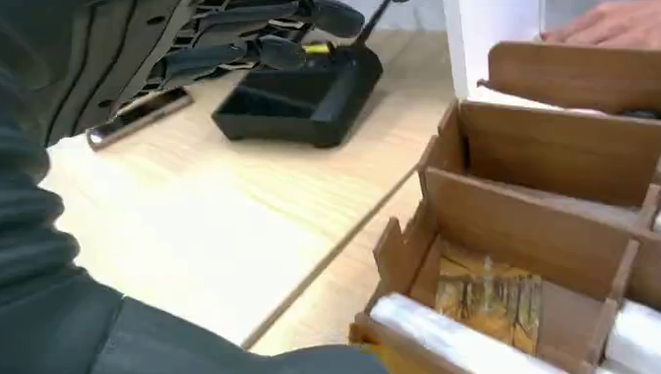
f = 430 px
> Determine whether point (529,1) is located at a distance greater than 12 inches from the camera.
yes
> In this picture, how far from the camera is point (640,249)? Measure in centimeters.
15.8 centimeters
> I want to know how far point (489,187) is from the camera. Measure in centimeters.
19.5 centimeters
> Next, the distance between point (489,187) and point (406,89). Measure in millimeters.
348 millimeters
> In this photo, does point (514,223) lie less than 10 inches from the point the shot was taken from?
yes
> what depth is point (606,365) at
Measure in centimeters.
16.5 centimeters
